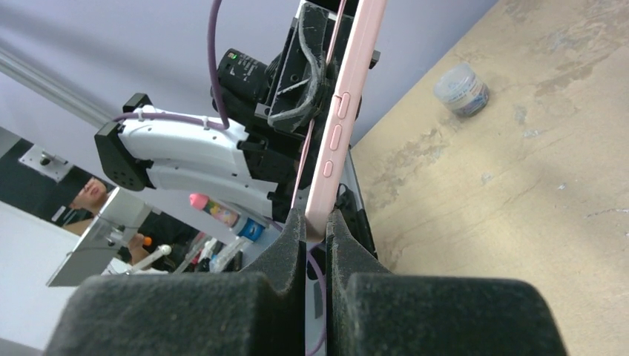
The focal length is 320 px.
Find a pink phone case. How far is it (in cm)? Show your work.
Pixel: (343, 96)
Opposite edges: (327, 115), (354, 122)
Size in pixels = √((354 − 327)² + (122 − 115)²) = 28 px
Real size ≈ 1.1 cm
Distance from the camera = focal length × real size ÷ size in pixels = 320 × 1.1 ÷ 28 = 12.6 cm
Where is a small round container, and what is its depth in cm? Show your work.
Pixel: (461, 90)
Opposite edges: (446, 73), (479, 111)
Size in pixels = √((479 − 446)² + (111 − 73)²) = 50 px
Real size ≈ 7.1 cm
Distance from the camera = focal length × real size ÷ size in pixels = 320 × 7.1 ÷ 50 = 45.4 cm
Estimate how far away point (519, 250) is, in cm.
30.5
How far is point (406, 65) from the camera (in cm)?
66.3
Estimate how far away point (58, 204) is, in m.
1.038
